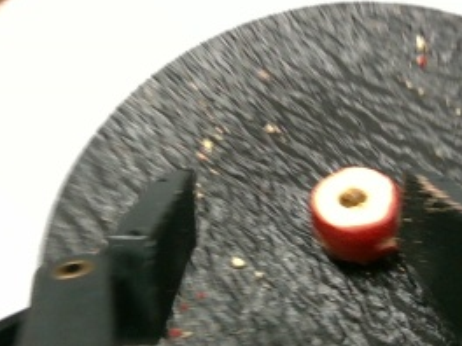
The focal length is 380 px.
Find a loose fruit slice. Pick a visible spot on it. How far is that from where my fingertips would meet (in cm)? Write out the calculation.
Where the fingertips would meet: pixel (302, 196), depth ≈ 11.2 cm
Loose fruit slice: pixel (354, 212), depth ≈ 11.8 cm
Ahead = object depth − fingertip depth = 11.8 − 11.2 = 0.6 cm
Right of the fingertips ≈ 1.7 cm
Down from the fingertips ≈ 0.5 cm
Distance = √(ahead² + right² + down²) = √(0.6² + 1.7² + 0.5²) = 1.9 cm
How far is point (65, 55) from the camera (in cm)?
29.6
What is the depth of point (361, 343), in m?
0.11
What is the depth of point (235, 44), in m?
0.20
